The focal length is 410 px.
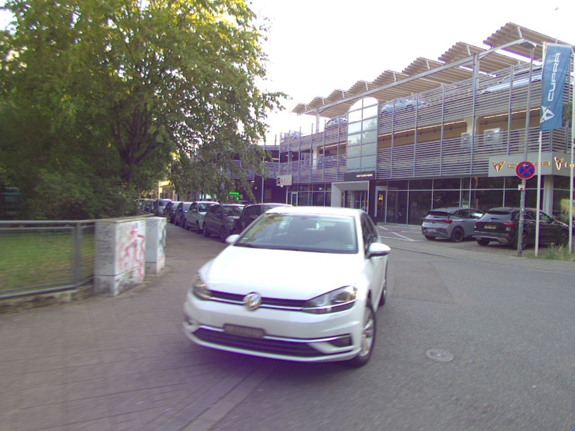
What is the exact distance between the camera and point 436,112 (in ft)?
88.5

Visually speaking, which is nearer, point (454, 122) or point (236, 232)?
point (236, 232)

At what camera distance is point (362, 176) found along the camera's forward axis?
31.5m

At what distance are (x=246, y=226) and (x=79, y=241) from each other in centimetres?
252

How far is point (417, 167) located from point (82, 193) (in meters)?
21.2

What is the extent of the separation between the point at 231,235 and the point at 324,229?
201 centimetres

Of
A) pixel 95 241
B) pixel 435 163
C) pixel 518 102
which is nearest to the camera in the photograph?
pixel 95 241

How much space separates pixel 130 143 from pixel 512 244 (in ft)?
55.1

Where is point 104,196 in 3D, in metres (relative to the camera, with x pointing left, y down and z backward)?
(6.40, -0.64, -14.17)

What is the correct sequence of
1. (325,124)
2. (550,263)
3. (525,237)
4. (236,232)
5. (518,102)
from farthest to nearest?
(325,124) → (518,102) → (525,237) → (550,263) → (236,232)

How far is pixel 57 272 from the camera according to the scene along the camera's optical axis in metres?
6.33

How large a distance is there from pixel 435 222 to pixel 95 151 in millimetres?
15300

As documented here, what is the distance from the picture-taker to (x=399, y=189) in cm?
3127

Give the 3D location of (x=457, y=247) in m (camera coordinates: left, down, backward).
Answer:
(-6.57, 1.19, -16.47)

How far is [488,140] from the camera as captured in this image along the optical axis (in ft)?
77.0

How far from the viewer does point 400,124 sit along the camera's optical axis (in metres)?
30.0

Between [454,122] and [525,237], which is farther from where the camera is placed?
[454,122]

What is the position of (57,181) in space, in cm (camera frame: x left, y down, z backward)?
(733, -104, -1283)

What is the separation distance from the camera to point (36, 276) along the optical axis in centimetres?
592

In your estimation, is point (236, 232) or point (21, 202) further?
point (21, 202)

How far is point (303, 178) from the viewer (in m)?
39.4

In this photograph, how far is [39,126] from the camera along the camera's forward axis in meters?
14.7

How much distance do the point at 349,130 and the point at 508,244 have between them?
58.0 feet
